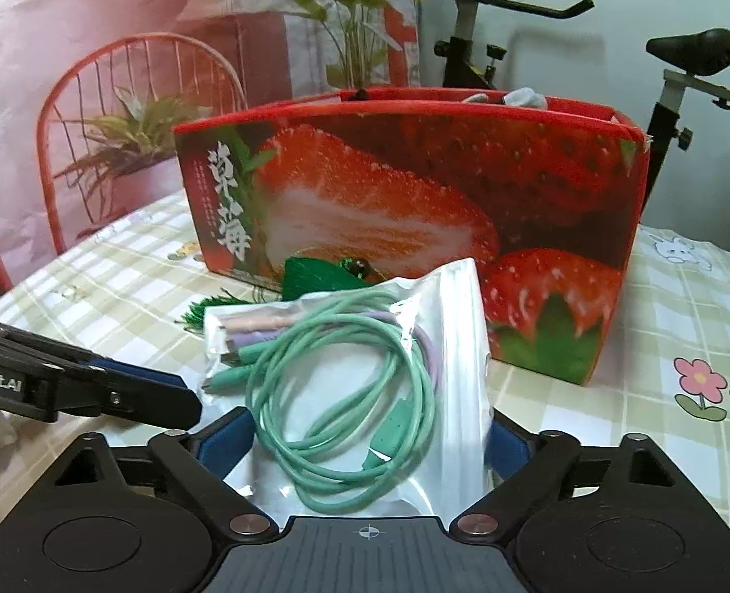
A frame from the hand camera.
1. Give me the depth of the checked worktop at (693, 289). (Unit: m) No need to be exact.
0.25 meters
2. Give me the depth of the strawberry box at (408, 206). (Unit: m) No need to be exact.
0.19 meters
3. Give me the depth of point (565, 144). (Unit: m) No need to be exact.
0.13 meters
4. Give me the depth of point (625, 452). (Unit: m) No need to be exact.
0.07 meters
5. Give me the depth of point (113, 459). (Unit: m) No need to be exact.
0.07 meters
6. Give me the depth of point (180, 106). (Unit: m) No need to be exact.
0.61 meters
